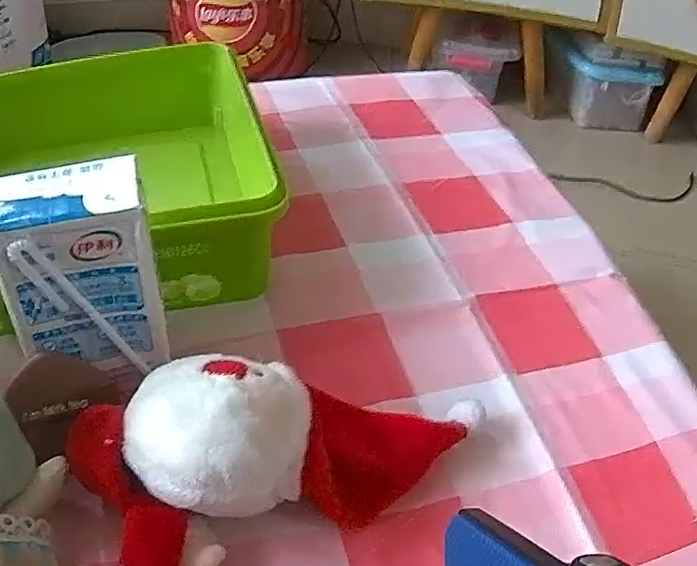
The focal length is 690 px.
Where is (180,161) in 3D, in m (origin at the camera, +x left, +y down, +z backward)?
(0.113, -0.084, -0.463)

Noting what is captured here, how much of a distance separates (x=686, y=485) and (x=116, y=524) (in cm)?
26.4

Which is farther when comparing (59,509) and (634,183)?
(634,183)

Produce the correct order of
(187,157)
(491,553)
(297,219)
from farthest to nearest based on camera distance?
(187,157), (297,219), (491,553)

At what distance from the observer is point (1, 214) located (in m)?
0.247

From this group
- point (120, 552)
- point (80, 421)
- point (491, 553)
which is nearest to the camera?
point (491, 553)

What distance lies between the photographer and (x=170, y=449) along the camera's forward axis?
0.225 meters

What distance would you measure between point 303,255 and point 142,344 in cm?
12.6

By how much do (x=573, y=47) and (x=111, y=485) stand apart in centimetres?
112.0

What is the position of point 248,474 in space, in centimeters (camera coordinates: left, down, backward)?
(3.3, 6.5, -22.9)

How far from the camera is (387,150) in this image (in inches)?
19.31

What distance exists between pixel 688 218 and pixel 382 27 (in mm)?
658

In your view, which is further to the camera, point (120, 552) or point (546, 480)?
point (546, 480)

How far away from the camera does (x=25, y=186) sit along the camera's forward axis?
10.30 inches

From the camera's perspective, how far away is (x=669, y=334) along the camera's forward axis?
83.1 centimetres

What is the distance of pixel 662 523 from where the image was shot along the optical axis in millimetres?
282

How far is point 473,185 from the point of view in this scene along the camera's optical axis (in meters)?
0.466

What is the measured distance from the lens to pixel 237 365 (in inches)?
10.00

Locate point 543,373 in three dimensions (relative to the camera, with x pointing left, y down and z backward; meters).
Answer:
(-0.101, 0.044, -0.344)

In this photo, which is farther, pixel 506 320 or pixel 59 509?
pixel 506 320

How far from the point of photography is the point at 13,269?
254mm

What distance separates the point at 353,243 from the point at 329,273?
0.102 ft

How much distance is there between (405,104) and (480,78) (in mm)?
684
